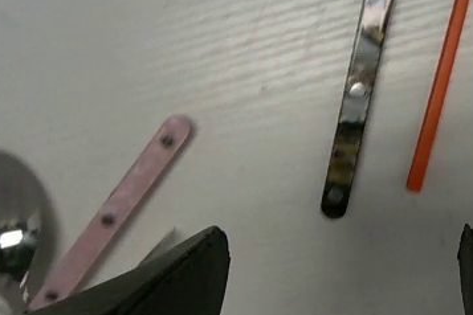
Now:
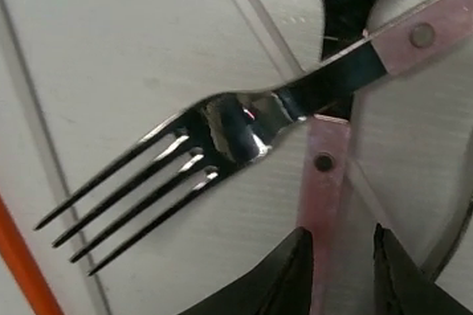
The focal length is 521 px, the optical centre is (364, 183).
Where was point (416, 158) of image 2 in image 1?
out of view
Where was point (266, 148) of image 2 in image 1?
out of view
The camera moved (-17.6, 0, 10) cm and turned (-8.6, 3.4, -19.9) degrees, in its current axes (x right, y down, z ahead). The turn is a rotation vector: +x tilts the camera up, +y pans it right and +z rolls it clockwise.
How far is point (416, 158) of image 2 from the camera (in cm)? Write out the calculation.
In image 1: out of view, so can't triangulate
Depth by eye: about 15.5 cm
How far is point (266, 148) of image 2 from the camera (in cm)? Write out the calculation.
In image 1: out of view, so can't triangulate
Depth by eye: about 15.0 cm
